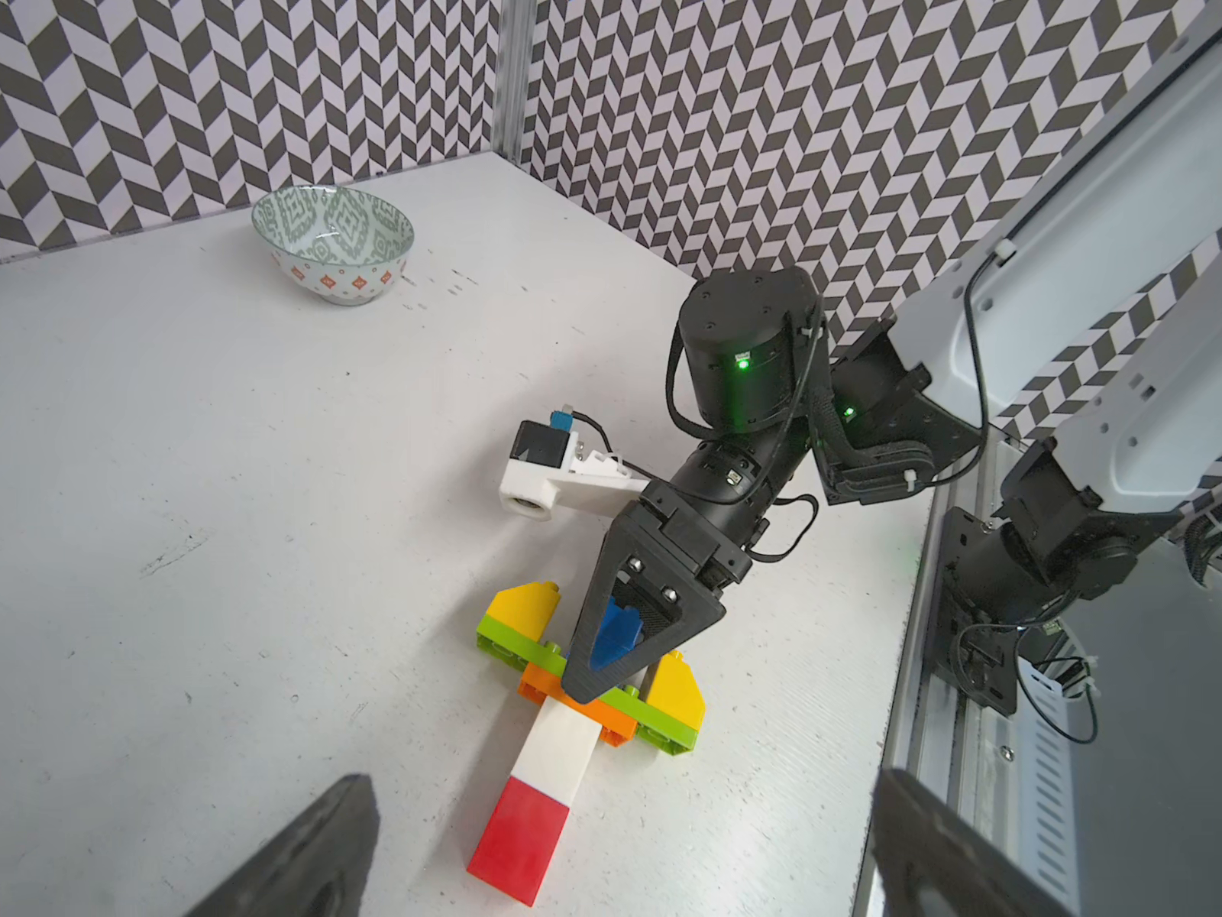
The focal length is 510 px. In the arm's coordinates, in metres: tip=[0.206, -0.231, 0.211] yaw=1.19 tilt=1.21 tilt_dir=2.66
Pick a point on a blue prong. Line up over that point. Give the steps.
Blue prong: pixel (614, 634)
Where the gripper would land: (496, 889)
Offset right in the picture ≈ 0.040 m
Offset up in the picture ≈ 0.088 m
Picture right, in the arm's axes = (cos(yaw), sin(yaw)) = (cos(1.19), sin(1.19)) = (0.372, 0.928)
Picture up, in the arm's axes = (-sin(yaw), cos(yaw)) = (-0.928, 0.372)
Move = offset right · picture right + offset up · picture up = 0.040 · (0.372, 0.928) + 0.088 · (-0.928, 0.372) = (-0.067, 0.070) m
Target = tip + move = (0.206, -0.231) + (-0.067, 0.070) = (0.139, -0.161) m
Distance to move = √((-0.067)² + 0.070²) = 0.097 m
Lined up to begin with (within 0.02 m)? 0.097 ≥ 0.02, so no
